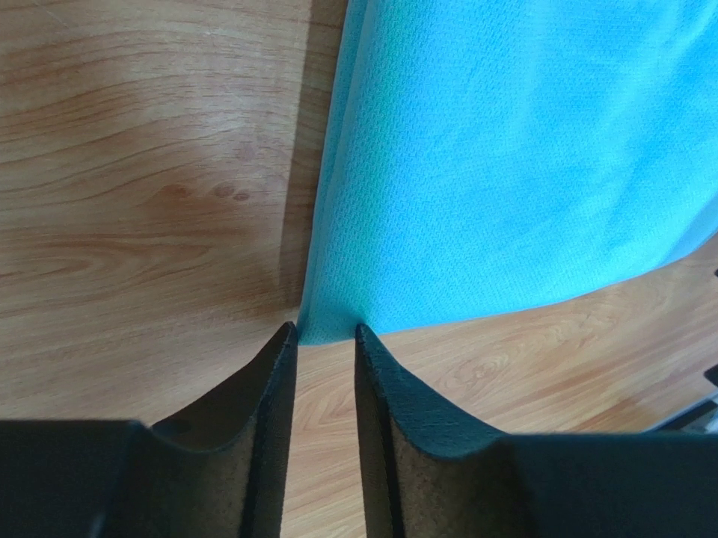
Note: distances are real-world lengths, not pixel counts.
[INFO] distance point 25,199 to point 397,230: 3.6 in
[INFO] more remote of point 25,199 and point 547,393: point 547,393
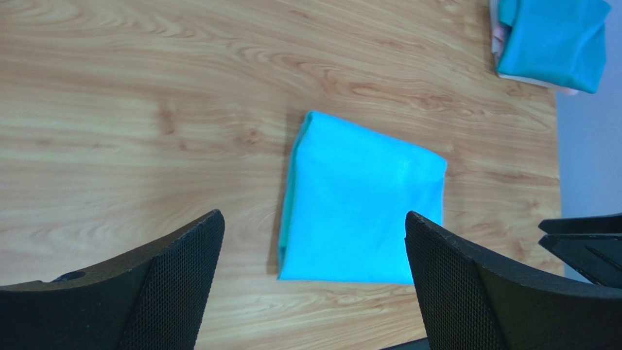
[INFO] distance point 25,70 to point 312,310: 14.8 in
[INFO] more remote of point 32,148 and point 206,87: point 206,87
